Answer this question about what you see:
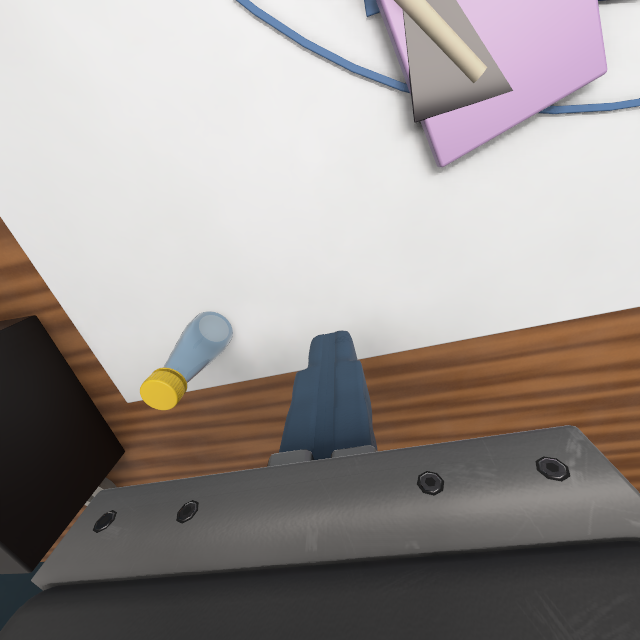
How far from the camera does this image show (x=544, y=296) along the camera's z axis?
0.765 feet

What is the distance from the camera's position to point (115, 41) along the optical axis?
18.0 centimetres

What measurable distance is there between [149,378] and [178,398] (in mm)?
21

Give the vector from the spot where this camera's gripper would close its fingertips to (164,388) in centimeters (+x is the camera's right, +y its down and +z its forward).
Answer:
(-10.1, 2.6, 2.6)

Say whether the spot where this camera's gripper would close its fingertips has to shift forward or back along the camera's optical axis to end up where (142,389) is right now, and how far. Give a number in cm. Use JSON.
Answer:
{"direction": "forward", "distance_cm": 2.7}

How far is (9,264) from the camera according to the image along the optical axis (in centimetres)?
25.5

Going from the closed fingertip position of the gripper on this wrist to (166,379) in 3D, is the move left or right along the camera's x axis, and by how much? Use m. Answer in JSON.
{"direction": "left", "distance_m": 0.101}

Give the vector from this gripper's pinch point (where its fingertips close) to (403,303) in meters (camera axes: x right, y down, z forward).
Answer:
(0.061, -0.028, 0.089)

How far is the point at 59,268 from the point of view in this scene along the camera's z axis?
24.7 cm

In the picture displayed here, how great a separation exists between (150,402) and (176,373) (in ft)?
0.075

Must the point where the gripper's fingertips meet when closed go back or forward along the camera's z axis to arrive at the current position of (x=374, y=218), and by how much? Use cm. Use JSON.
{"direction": "forward", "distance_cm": 6.2}

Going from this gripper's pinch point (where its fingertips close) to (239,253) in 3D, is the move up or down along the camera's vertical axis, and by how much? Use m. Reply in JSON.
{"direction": "up", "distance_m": 0.067}

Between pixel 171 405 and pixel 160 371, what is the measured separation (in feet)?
0.073

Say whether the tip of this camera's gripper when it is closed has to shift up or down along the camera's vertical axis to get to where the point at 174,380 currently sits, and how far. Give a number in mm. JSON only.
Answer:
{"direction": "down", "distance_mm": 22}

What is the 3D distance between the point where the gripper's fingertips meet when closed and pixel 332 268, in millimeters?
97

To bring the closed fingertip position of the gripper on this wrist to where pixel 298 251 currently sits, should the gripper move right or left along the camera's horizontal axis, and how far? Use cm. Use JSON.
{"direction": "left", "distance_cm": 2.4}

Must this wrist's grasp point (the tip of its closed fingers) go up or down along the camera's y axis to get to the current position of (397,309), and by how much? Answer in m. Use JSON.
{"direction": "up", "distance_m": 0.024}

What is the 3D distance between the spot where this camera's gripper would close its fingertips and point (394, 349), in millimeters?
123

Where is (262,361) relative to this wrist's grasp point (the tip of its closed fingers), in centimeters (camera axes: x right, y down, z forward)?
(-6.1, 2.3, 12.2)

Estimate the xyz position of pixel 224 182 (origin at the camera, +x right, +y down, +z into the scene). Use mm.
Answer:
(-68, -97, 211)
